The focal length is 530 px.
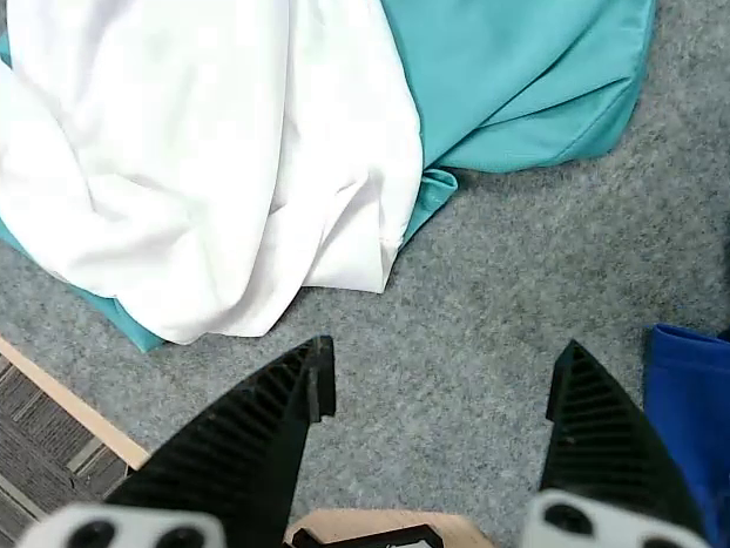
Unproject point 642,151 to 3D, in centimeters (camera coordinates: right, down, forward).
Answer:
(12.5, -5.5, 24.5)

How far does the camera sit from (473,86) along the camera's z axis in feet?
0.712

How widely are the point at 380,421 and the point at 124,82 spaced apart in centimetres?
20.8

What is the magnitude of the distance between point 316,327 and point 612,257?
147mm

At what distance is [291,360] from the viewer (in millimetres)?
121

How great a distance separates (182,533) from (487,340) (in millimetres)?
214

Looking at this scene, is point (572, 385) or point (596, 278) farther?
point (596, 278)

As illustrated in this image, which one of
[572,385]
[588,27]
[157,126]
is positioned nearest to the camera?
[572,385]

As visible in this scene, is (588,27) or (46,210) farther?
(46,210)

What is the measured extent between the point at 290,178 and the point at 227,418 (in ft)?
0.476

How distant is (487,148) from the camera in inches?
9.14

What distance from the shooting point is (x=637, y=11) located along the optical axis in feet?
0.661

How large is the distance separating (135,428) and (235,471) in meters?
0.243

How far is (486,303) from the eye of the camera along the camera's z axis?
0.867 ft

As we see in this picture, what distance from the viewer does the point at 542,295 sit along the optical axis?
262 millimetres

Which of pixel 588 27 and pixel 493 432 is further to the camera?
pixel 493 432

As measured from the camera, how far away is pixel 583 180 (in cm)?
24.9

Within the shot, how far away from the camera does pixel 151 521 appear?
74 millimetres

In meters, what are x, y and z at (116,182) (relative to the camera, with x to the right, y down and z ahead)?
(-0.118, -0.043, 0.251)

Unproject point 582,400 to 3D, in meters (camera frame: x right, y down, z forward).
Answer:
(0.042, 0.024, 0.104)

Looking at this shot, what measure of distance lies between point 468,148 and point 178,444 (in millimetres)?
182

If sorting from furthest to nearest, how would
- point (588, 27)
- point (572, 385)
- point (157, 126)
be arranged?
point (157, 126) → point (588, 27) → point (572, 385)

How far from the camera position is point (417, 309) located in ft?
0.876
